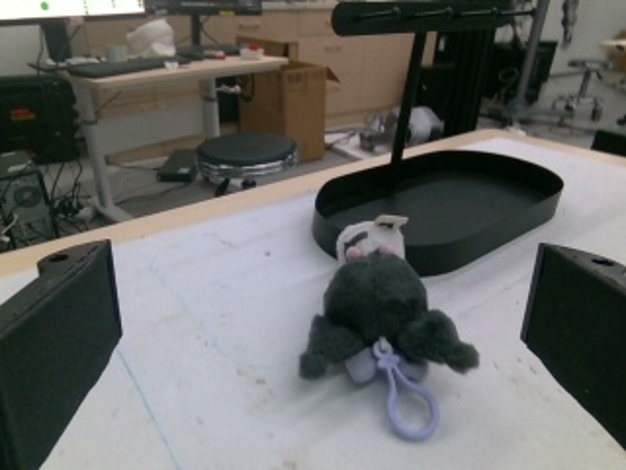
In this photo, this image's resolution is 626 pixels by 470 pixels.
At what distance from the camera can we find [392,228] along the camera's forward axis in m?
0.298

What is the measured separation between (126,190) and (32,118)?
0.755 m

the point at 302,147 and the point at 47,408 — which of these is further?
the point at 302,147

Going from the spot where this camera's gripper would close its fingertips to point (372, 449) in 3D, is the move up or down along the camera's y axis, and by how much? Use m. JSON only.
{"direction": "down", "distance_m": 0.099}

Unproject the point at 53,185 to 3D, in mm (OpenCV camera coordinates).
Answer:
(-1353, -261, 2103)

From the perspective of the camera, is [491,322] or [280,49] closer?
[491,322]

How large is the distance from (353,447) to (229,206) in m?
0.343

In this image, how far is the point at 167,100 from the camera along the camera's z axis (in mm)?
2107

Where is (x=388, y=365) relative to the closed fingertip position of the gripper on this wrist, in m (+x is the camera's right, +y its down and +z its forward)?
(0.040, 0.064, 0.122)

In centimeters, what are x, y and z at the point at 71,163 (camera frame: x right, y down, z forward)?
(-145.8, -43.1, 244.1)

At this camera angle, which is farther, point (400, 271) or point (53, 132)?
point (53, 132)

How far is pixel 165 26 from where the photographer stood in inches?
63.60

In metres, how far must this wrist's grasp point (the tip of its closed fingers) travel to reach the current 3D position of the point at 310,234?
0.292

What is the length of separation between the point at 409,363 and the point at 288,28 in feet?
8.766

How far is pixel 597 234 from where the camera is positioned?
0.425 meters

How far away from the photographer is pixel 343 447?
8.38 inches

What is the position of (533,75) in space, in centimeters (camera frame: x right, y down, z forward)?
(179.2, -130.8, 361.9)

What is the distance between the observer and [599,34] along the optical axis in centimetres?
376.6

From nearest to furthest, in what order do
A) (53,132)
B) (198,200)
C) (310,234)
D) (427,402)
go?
(427,402)
(310,234)
(198,200)
(53,132)

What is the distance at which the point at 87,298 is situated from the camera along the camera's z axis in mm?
78

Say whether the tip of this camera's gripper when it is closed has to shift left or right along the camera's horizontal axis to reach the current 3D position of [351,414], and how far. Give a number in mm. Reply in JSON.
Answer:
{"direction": "right", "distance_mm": 20}

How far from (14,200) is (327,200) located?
1393mm

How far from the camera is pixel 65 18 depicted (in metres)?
1.357

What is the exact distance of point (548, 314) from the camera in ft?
0.310

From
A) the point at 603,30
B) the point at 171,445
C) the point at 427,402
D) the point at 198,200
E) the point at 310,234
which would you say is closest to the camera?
the point at 171,445

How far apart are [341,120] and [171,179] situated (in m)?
1.391

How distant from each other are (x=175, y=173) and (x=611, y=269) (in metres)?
2.316
